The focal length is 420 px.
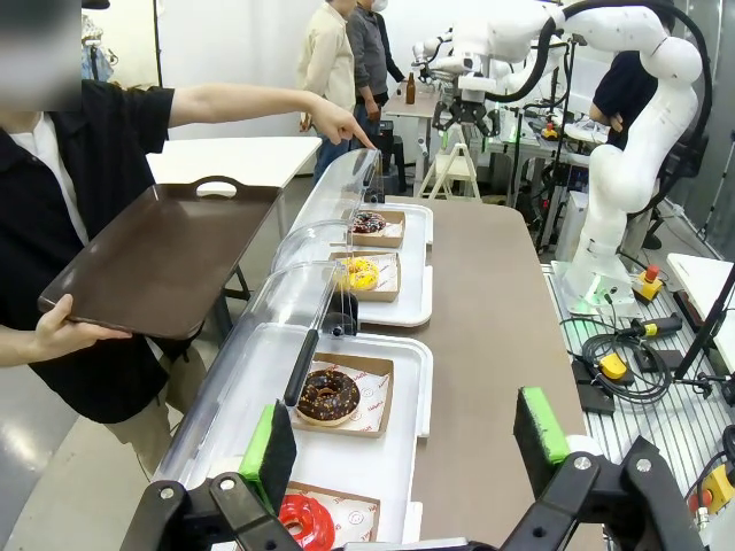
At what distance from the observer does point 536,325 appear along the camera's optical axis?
727 millimetres

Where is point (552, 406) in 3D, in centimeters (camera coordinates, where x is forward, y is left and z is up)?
(57.9, -28.8, -19.4)

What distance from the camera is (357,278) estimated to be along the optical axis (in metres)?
0.779

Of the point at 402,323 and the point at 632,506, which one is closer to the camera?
the point at 632,506

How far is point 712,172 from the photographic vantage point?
2.515 metres

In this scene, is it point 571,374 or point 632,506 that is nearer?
point 632,506

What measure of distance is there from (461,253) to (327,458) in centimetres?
57.0

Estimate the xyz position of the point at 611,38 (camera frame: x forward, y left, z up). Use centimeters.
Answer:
(62.9, -49.2, 48.7)

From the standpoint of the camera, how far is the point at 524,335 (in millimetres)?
705

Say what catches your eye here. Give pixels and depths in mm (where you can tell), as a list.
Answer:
- chocolate donut [330,394]: 566 mm
- red donut [308,520]: 412 mm
- sprinkled donut [368,222]
- yellow donut [362,274]: 787 mm

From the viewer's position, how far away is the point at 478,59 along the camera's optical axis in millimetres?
762

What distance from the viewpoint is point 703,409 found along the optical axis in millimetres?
697

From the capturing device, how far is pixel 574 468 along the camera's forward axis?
0.082m

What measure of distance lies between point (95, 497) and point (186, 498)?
1.675m

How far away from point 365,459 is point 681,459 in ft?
2.148

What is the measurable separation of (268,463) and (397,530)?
0.404m

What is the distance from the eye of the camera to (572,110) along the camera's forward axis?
2.155 meters

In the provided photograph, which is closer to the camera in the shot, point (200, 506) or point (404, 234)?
point (200, 506)
